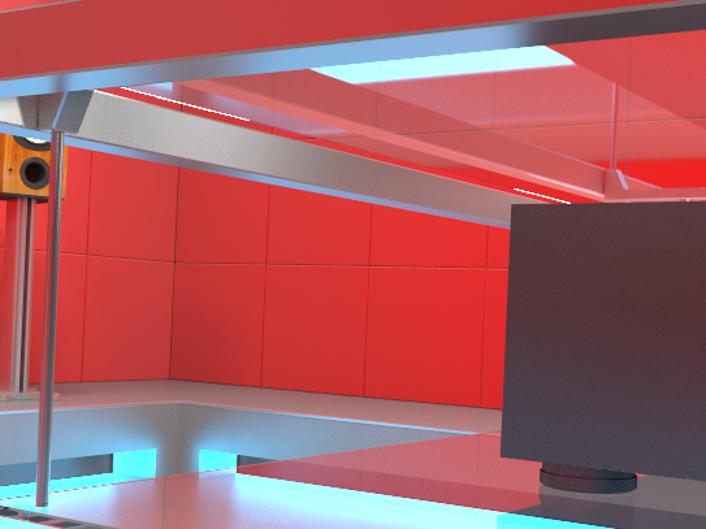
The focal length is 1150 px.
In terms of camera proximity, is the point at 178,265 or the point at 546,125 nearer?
the point at 546,125

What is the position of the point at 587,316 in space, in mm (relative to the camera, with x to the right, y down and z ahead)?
(125, 28, 614)

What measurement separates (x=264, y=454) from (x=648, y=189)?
2801 mm

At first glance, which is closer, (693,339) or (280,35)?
(280,35)

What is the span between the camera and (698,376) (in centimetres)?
58

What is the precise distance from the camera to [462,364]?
415 centimetres

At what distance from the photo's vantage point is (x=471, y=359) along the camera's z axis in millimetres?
4128

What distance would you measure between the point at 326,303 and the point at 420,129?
381cm

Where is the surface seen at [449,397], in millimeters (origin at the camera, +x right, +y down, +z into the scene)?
(350, 482, 4169)

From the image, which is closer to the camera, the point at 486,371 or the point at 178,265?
the point at 486,371

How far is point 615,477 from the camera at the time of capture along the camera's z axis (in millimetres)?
626

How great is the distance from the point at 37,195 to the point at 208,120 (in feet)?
10.3

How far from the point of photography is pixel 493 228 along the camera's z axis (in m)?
4.11

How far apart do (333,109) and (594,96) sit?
5.8 inches

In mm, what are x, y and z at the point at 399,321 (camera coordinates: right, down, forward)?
(175, 214, 4303)

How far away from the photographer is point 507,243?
13.4 feet

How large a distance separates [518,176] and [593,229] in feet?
0.95

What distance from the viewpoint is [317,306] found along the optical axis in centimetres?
452

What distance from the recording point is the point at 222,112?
0.67 m

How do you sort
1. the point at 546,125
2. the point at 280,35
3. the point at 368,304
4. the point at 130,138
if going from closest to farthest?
the point at 280,35 → the point at 130,138 → the point at 546,125 → the point at 368,304

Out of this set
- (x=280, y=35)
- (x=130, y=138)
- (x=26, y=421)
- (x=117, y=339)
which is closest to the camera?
(x=280, y=35)

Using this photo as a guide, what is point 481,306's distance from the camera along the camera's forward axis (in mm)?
4117

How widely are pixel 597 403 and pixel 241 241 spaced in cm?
419
